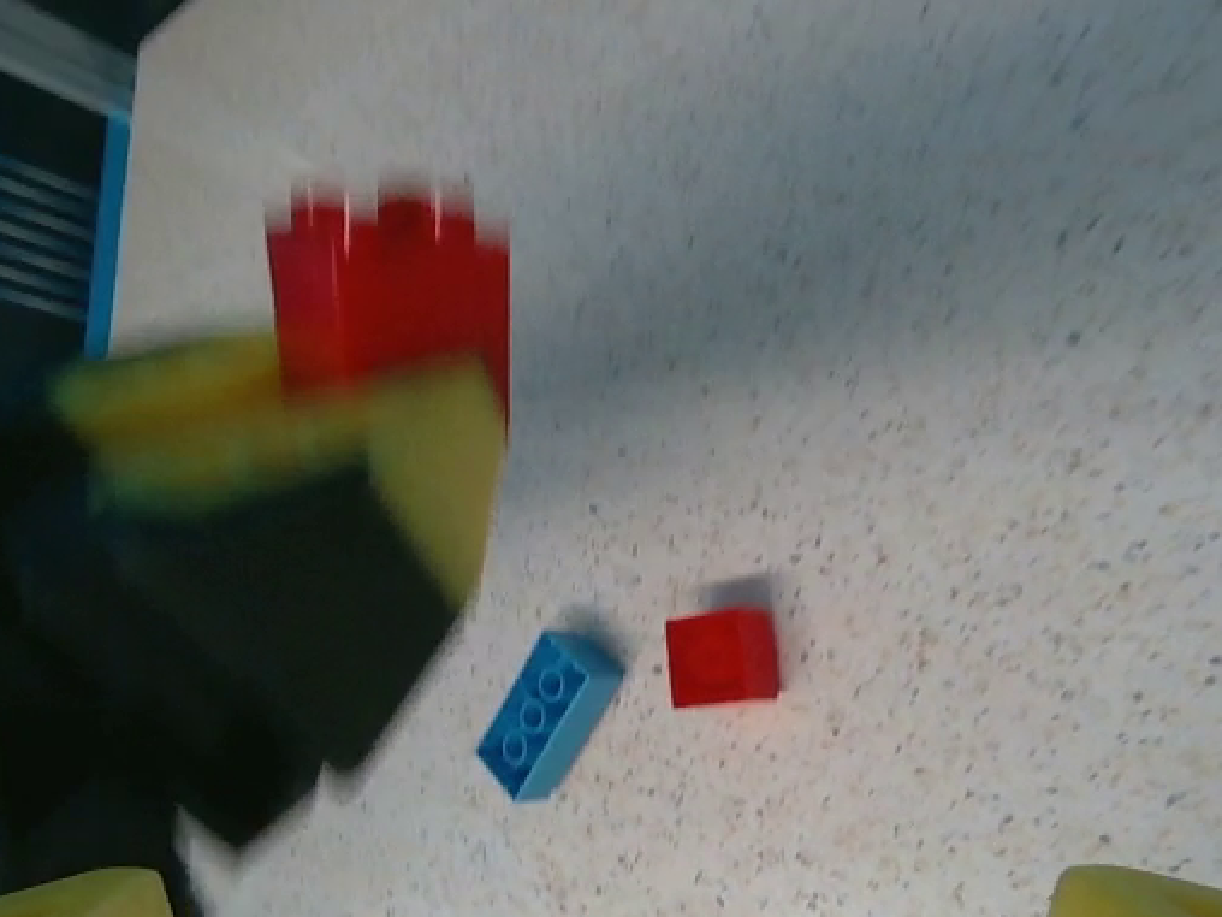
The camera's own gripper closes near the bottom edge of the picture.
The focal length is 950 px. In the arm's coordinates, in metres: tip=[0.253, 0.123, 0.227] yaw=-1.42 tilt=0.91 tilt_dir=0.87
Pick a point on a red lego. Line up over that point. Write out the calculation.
Red lego: at (725, 648)
Going straight down, the gripper lands at: (1119, 794)
Error right in the image ~ -0.111 m
Error up in the image ~ 0.046 m
Image right, in the arm's axes = (cos(yaw), sin(yaw)) = (cos(-1.42), sin(-1.42)) = (0.150, -0.989)
Image up, in the arm's axes = (-sin(yaw), cos(yaw)) = (0.989, 0.150)
Move = error right * image right + error up * image up = -0.111 * (0.150, -0.989) + 0.046 * (0.989, 0.150) = (0.029, 0.117) m
Target = tip + move = (0.253, 0.123) + (0.029, 0.117) = (0.282, 0.240) m
Distance to move = sqrt(0.029**2 + 0.117**2) = 0.121 m
Lined up already (within 0.02 m)? 0.121 >= 0.02, so no
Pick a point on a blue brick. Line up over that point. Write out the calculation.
Blue brick: at (566, 687)
Going straight down, the gripper lands at: (1119, 794)
Error right in the image ~ -0.186 m
Error up in the image ~ 0.036 m
Image right, in the arm's axes = (cos(yaw), sin(yaw)) = (cos(-1.42), sin(-1.42)) = (0.150, -0.989)
Image up, in the arm's axes = (-sin(yaw), cos(yaw)) = (0.989, 0.150)
Move = error right * image right + error up * image up = -0.186 * (0.150, -0.989) + 0.036 * (0.989, 0.150) = (0.008, 0.189) m
Target = tip + move = (0.253, 0.123) + (0.008, 0.189) = (0.261, 0.312) m
Distance to move = sqrt(0.008**2 + 0.189**2) = 0.189 m
Lined up already (within 0.02 m)? 0.189 >= 0.02, so no
